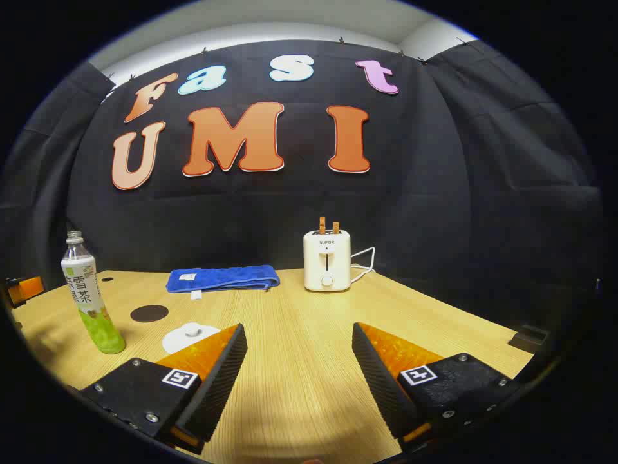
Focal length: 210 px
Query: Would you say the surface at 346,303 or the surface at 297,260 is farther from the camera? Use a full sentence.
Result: Ranking the surface at 346,303 and the surface at 297,260 by depth, the farther comes out as the surface at 297,260.
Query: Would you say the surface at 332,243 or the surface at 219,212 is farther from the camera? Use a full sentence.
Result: Ranking the surface at 332,243 and the surface at 219,212 by depth, the farther comes out as the surface at 219,212.
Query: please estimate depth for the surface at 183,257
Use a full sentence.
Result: As far as I can tell, the surface at 183,257 is 65.0 centimeters from the camera.
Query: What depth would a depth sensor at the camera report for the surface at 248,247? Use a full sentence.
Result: The distance between the lens and the surface at 248,247 is 70.5 centimeters.
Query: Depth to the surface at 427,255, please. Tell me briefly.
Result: The scene depth at the surface at 427,255 is 68.3 centimeters.
